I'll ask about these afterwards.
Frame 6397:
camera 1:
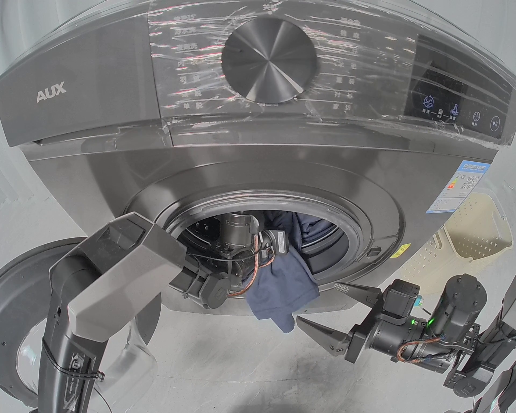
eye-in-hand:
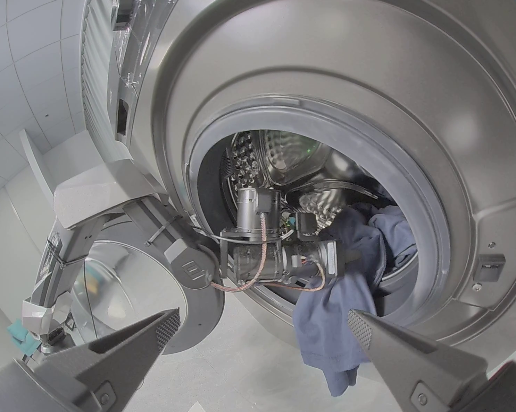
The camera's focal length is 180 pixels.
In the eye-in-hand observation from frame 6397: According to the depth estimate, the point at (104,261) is 292 mm from the camera.
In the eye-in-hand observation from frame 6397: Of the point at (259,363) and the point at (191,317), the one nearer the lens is the point at (191,317).
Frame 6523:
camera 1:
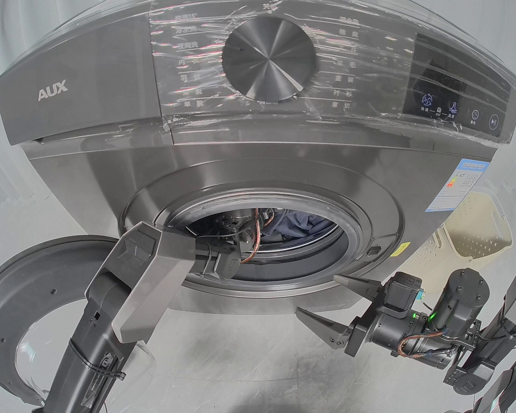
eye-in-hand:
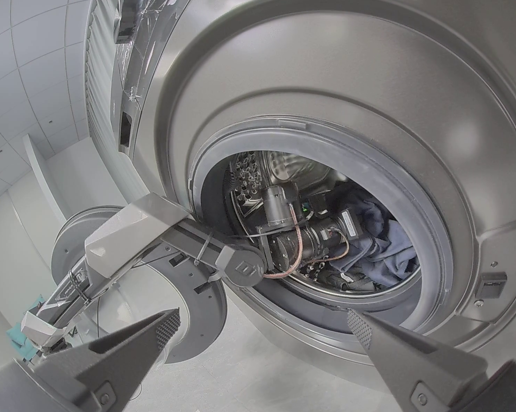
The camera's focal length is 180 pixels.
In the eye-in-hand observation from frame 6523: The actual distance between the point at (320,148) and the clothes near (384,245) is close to 243 mm.
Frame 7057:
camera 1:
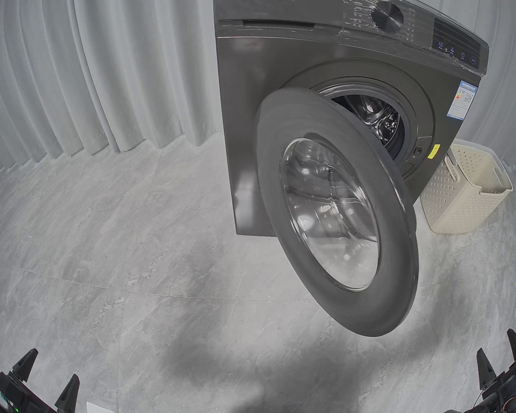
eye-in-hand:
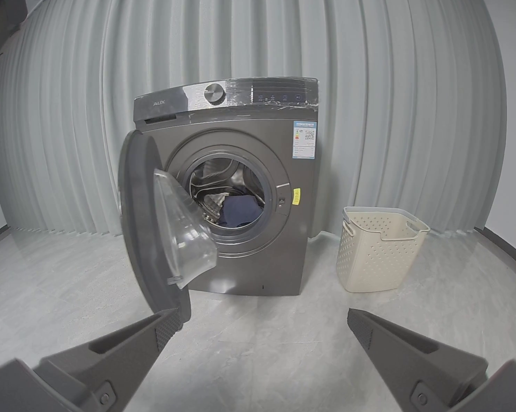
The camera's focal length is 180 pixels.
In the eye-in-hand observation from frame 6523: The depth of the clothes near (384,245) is 250 mm.
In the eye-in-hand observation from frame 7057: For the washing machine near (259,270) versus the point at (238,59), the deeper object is the point at (238,59).
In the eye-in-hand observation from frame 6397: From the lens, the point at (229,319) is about 744 mm away.
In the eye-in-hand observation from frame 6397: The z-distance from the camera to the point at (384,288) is 210 mm.
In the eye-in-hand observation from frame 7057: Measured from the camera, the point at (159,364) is 441 mm away.
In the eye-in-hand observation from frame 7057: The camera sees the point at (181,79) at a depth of 882 mm.
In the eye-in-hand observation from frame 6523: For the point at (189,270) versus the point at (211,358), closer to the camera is the point at (189,270).
